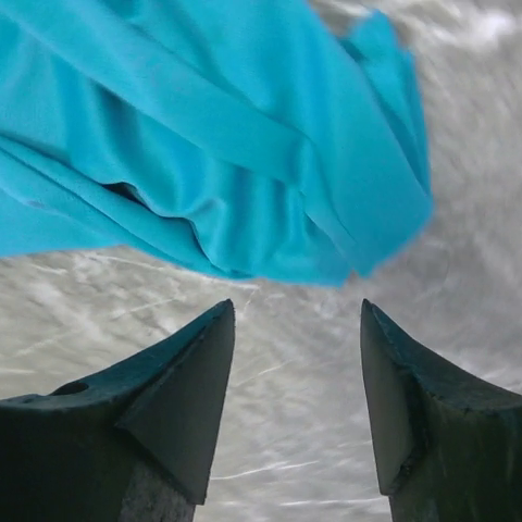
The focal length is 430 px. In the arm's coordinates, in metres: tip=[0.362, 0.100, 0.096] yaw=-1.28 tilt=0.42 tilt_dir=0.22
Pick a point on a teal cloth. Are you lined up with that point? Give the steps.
Teal cloth: at (231, 140)
Going straight down, the gripper lands at: (297, 241)
Offset right in the picture ≈ -0.024 m
Offset up in the picture ≈ 0.051 m
Picture right, in the arm's axes = (cos(yaw), sin(yaw)) = (cos(-1.28), sin(-1.28)) = (0.287, -0.958)
Picture up, in the arm's axes = (-sin(yaw), cos(yaw)) = (0.958, 0.287)
Move = offset right × picture right + offset up × picture up = -0.024 × (0.287, -0.958) + 0.051 × (0.958, 0.287) = (0.042, 0.038) m
Target = tip + move = (0.362, 0.100) + (0.042, 0.038) = (0.404, 0.138) m
Length of the move = √(0.042² + 0.038²) = 0.057 m
Lined up (within 0.02 m)? 0.057 ≥ 0.02, so no
